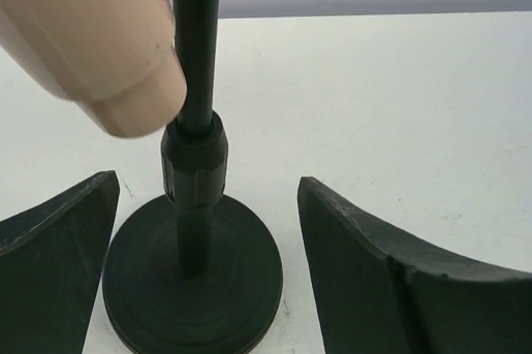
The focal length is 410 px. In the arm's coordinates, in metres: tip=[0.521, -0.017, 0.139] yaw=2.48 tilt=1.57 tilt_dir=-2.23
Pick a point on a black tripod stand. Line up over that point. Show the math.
Black tripod stand: pixel (194, 271)
Spot straight below the gripper: (205, 183)
Gap right in the picture ~ -0.004 m
Gap up in the picture ~ 0.007 m (measured in the arm's xy plane; from this camera angle, the point appears below the landing spot)
Picture right, in the arm's axes = (cos(yaw), sin(yaw)) = (cos(2.48), sin(2.48)) = (-0.789, 0.614)
Picture up, in the arm's axes = (-sin(yaw), cos(yaw)) = (-0.614, -0.789)
Move = gap right * picture right + gap up * picture up = -0.004 * (-0.789, 0.614) + 0.007 * (-0.614, -0.789) = (-0.001, -0.008) m
Target = tip + move = (0.521, -0.017) + (-0.001, -0.008) = (0.520, -0.025) m
Distance to move = sqrt((-0.001)**2 + (-0.008)**2) = 0.008 m
Lined up to begin with (within 0.02 m)? 0.008 < 0.02, so yes
